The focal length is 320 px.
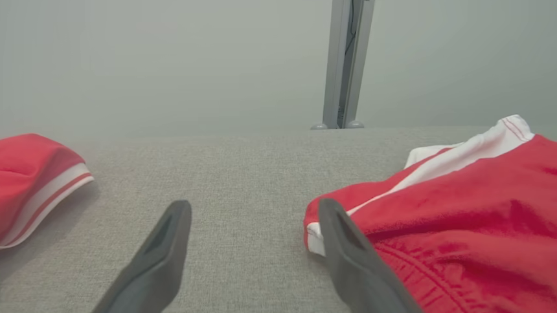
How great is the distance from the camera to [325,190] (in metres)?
0.269

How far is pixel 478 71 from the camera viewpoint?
64.6cm

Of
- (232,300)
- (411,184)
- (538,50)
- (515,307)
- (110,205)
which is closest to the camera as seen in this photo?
(515,307)

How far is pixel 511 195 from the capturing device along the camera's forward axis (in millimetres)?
171

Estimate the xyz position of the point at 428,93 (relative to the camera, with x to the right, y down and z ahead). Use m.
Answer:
(0.302, -0.126, 0.669)

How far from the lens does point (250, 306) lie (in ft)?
0.571

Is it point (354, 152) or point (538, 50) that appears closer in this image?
point (354, 152)

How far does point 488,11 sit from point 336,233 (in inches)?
26.54

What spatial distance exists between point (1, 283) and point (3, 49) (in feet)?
1.981

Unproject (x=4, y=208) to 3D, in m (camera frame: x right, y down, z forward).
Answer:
(-0.176, 0.033, 0.189)

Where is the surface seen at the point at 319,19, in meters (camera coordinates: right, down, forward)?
(0.072, -0.240, 0.588)

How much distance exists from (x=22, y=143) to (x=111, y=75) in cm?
45.1

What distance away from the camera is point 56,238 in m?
0.223

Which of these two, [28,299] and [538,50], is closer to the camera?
[28,299]

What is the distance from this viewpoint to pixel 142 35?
58.7cm

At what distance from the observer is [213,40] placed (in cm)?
59.8

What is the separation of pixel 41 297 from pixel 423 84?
68.8 cm

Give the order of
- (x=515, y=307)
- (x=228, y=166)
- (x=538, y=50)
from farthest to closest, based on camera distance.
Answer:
(x=538, y=50), (x=228, y=166), (x=515, y=307)

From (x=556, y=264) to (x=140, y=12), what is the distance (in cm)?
64.1

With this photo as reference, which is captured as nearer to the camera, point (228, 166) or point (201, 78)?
point (228, 166)

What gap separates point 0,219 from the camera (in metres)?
0.188

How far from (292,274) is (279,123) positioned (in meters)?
0.514

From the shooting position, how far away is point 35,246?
21.7cm
